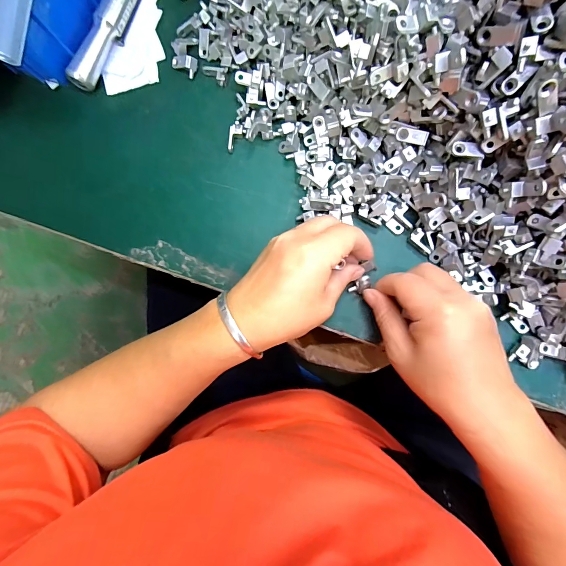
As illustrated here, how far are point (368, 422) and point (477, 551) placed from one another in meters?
0.172

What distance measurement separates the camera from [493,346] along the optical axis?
21.8 cm

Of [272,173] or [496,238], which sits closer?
[496,238]

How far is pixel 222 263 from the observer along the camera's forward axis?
295 millimetres

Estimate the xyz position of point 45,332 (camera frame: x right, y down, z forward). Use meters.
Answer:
(-0.799, 0.167, 1.115)

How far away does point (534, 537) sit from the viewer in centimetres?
22.1

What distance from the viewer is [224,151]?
299 mm

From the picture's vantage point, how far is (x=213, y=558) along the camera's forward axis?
157 mm

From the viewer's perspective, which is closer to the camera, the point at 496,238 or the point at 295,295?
the point at 295,295

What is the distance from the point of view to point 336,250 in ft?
0.735

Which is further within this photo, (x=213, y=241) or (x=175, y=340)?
(x=213, y=241)

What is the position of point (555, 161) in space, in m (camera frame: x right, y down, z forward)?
(0.168, -0.075, 0.207)

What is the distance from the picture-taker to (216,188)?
299mm

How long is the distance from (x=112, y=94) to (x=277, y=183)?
180 mm

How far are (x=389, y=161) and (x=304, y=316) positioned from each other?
144 millimetres

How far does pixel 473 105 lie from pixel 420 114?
36 millimetres

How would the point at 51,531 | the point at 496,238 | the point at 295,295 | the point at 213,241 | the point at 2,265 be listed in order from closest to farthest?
the point at 51,531 → the point at 295,295 → the point at 496,238 → the point at 213,241 → the point at 2,265

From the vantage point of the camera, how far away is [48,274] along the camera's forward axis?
3.389ft

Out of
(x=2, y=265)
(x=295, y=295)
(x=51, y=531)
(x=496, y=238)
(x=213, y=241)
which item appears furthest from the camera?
(x=2, y=265)

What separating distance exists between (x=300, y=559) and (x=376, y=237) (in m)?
0.225

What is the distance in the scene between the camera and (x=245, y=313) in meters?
0.228

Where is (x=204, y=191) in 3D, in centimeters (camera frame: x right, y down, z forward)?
(-7.1, -8.3, 29.9)

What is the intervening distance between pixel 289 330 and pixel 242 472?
0.091 m
